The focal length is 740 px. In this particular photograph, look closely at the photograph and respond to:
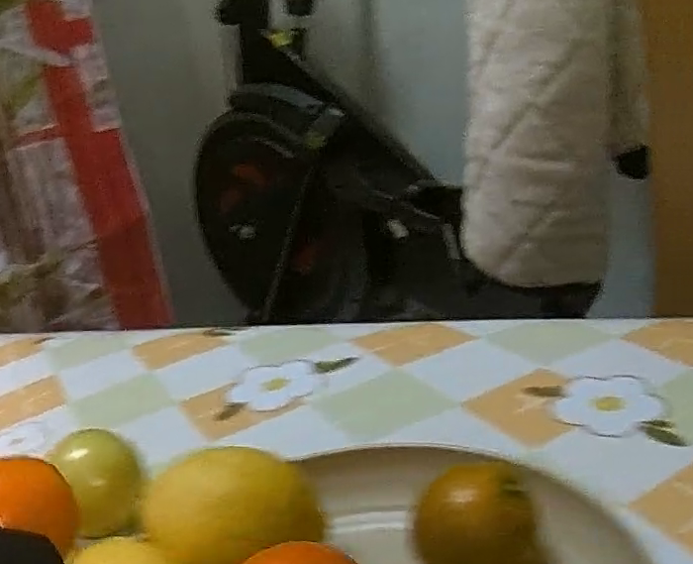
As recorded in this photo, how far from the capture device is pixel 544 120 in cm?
69.2

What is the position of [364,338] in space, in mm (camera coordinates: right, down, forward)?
(11, 34, 441)

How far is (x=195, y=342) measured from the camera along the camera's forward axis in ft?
1.570

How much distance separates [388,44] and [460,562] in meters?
1.310

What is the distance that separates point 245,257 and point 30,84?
56.6 centimetres

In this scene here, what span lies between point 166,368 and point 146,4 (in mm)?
1250

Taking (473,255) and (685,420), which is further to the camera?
(473,255)

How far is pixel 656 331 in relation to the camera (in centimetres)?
39.5

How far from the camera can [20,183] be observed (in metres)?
1.032

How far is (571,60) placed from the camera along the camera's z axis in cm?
65.8

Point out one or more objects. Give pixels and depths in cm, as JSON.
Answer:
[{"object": "plate", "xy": [615, 543], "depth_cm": 21.2}, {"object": "exercise bike", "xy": [288, 186], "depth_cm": 127.2}]

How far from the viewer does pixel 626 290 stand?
1174 millimetres

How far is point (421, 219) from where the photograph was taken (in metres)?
0.890

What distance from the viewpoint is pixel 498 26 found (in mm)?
707

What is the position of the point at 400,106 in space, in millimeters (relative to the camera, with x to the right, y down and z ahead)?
(107, -349, 1436)

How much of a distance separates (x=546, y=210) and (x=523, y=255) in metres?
0.057

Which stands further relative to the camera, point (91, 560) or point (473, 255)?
point (473, 255)

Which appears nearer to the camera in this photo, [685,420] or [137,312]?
[685,420]
